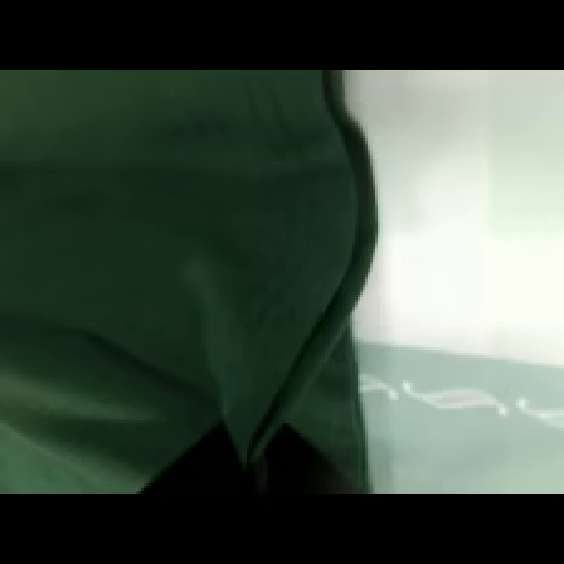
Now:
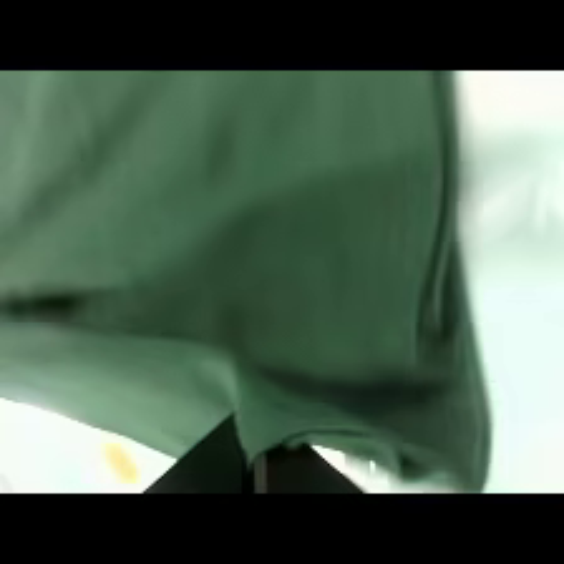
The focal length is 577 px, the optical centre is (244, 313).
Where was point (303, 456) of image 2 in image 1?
on the gripper
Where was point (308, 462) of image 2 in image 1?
on the gripper
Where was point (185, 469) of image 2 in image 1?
on the gripper
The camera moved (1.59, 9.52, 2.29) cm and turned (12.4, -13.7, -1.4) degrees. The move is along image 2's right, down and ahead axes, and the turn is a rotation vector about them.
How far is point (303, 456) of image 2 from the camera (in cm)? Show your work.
Same point in image 1: it moves with the camera, so can't triangulate
Depth by eye ≈ 15.1 cm
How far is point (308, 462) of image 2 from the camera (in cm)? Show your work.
Same point in image 1: it moves with the camera, so can't triangulate
Depth by eye ≈ 14.8 cm
